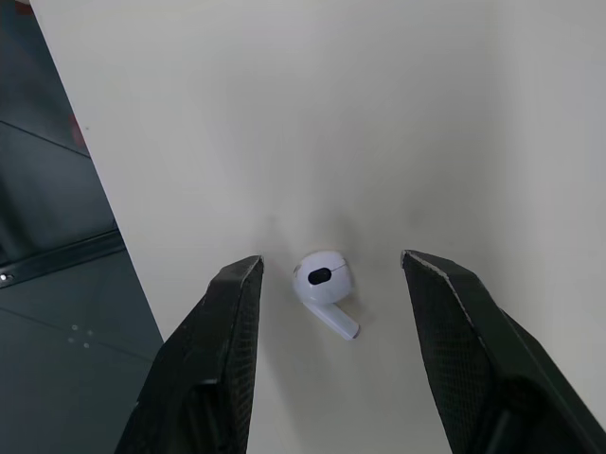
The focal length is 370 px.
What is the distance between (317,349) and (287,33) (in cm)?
9.0

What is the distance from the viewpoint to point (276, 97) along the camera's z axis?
9.8cm

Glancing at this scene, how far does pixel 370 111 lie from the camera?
10.0 centimetres

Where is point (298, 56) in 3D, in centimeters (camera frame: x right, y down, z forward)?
(-0.1, -4.5, 9.6)

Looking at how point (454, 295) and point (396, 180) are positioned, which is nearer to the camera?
point (454, 295)

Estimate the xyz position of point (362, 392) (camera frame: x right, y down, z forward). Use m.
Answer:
(0.018, 0.051, 0.113)

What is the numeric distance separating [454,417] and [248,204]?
0.072 meters

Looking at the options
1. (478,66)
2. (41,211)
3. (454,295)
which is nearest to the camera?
(454,295)

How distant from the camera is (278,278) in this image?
0.357 ft

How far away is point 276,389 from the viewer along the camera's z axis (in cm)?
11.5

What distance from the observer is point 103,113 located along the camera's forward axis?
100 mm

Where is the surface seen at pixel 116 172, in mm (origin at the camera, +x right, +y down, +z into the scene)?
(-53, -16, 103)

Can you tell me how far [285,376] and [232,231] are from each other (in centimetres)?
4.9

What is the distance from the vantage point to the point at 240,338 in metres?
0.071

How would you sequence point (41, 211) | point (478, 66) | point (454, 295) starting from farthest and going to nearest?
point (41, 211) → point (478, 66) → point (454, 295)

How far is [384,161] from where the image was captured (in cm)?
10.3

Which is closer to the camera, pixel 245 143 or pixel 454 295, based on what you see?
pixel 454 295

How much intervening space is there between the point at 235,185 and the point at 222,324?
0.047 meters

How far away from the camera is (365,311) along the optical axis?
0.359ft

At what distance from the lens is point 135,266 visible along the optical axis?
0.361 feet

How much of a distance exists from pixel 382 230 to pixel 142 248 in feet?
0.232

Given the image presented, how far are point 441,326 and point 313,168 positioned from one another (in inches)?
2.07

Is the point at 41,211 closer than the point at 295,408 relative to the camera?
No
